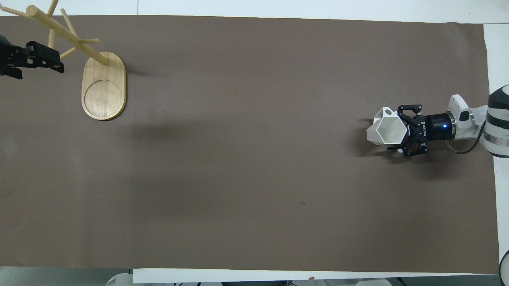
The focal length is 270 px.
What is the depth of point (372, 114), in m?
0.86
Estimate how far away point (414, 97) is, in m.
0.87
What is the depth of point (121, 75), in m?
0.85
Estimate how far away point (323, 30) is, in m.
0.88
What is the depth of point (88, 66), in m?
0.87
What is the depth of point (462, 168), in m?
0.85
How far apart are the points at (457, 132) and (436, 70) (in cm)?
25.2
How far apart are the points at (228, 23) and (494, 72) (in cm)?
87.9
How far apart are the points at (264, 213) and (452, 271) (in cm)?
59.1
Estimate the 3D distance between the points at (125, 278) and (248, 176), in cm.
54.1
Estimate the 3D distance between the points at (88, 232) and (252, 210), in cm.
49.6
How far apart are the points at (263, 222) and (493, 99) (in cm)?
67.2
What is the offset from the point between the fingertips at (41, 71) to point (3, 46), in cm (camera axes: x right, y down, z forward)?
3.6, -0.8, -12.6
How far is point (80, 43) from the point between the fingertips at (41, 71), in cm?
18.2
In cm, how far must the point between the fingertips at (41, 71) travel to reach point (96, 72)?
28.9
